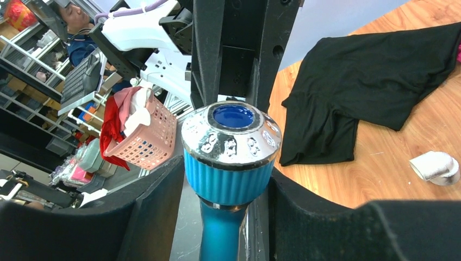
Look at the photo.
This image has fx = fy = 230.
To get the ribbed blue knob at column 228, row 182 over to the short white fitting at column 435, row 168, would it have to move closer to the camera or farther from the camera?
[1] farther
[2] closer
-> 1
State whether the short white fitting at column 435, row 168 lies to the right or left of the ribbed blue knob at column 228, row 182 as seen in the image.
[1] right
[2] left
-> 1
